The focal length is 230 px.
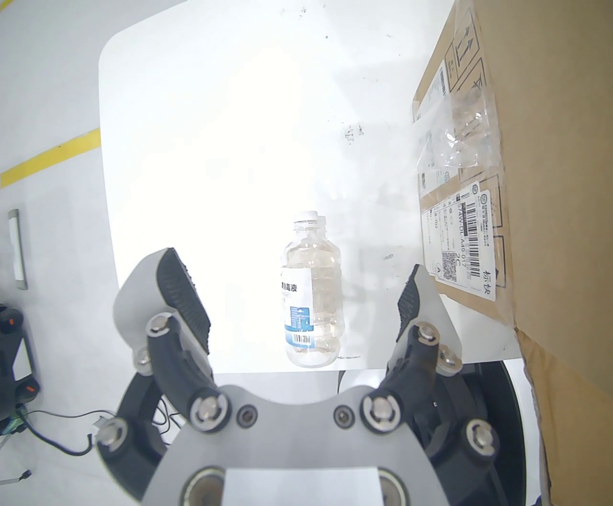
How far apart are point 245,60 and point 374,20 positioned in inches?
7.23

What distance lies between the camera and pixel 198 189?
340mm

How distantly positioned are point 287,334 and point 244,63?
0.378 metres

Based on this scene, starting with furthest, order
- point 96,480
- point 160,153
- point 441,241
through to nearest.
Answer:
point 96,480
point 160,153
point 441,241

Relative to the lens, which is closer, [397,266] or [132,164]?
[397,266]

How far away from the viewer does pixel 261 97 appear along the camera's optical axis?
316 mm

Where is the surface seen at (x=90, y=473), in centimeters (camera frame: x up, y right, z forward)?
(-129.2, -124.2, 117.6)

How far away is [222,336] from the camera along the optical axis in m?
0.347

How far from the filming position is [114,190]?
0.367 metres

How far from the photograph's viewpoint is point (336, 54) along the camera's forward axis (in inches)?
11.56

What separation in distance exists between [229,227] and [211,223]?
3.0cm

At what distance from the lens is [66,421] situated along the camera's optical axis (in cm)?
121.5

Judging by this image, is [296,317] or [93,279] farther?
[93,279]

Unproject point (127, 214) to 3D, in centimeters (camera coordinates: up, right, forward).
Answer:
(6.7, -28.3, 36.5)

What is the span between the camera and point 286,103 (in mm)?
310

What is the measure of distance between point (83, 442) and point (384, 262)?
195.3 cm

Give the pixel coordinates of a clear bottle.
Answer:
(310,287)

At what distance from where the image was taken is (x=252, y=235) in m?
0.329
